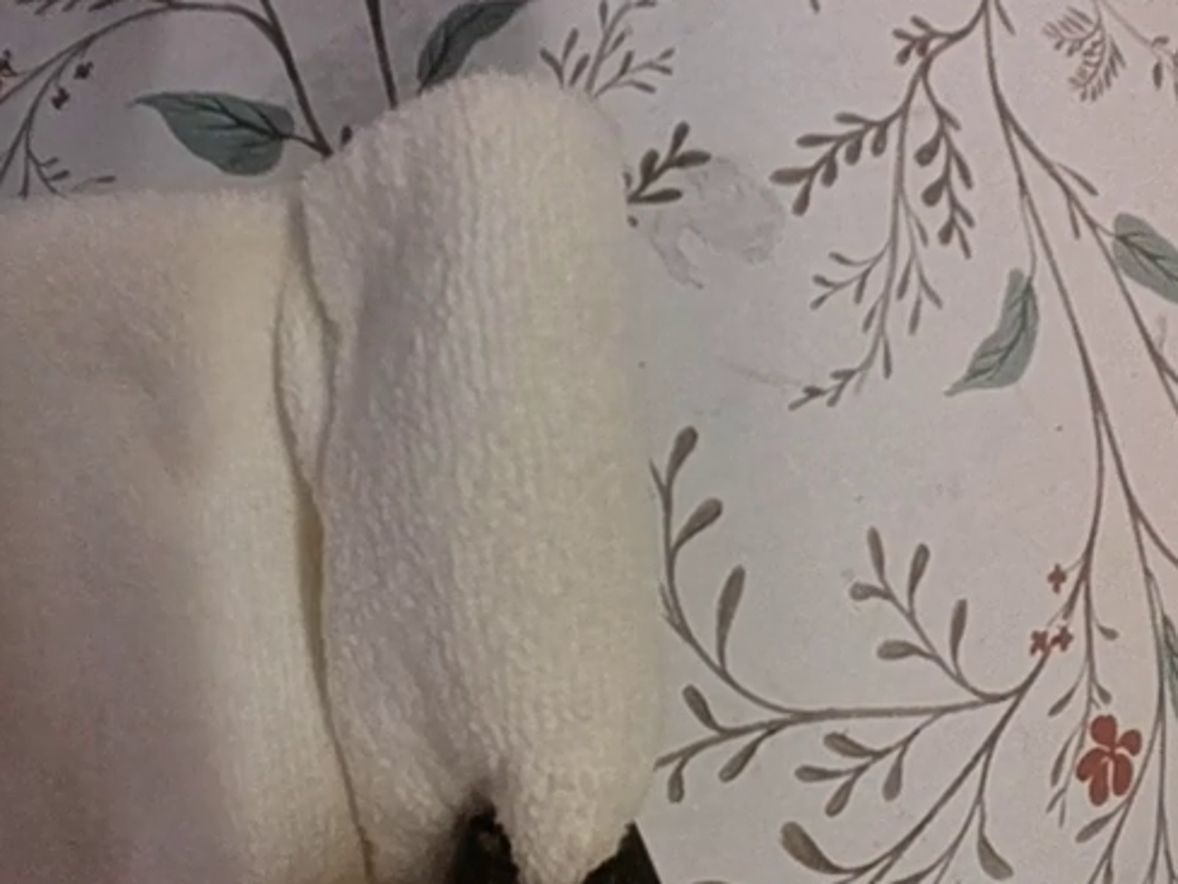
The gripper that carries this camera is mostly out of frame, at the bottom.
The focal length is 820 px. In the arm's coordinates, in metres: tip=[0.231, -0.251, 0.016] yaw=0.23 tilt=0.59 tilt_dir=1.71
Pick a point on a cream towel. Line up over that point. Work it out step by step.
Cream towel: pixel (83, 620)
Spot straight below the gripper: (553, 850)
Offset right in the image ≈ -0.061 m
Offset up in the image ≈ 0.028 m
Image right, in the arm's axes = (cos(yaw), sin(yaw)) = (cos(0.23), sin(0.23)) = (0.974, 0.228)
Image up, in the arm's axes = (-sin(yaw), cos(yaw)) = (-0.228, 0.974)
Move = offset right · image right + offset up · image up = -0.061 · (0.974, 0.228) + 0.028 · (-0.228, 0.974) = (-0.066, 0.013) m
Goal = tip + move = (0.231, -0.251) + (-0.066, 0.013) = (0.165, -0.238) m
Length of the move = √((-0.066)² + 0.013²) = 0.067 m
Lined up before moving (within 0.02 m)? 0.067 ≥ 0.02, so no
